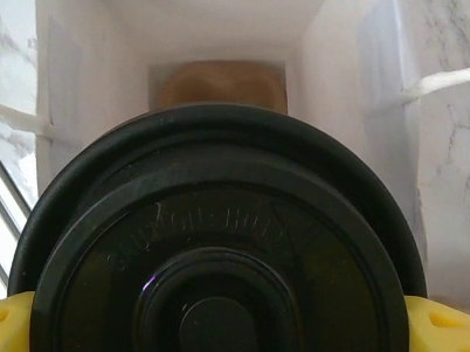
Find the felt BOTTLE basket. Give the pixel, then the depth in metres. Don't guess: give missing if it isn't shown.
missing

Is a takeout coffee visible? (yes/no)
yes

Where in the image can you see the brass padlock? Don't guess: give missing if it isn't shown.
missing

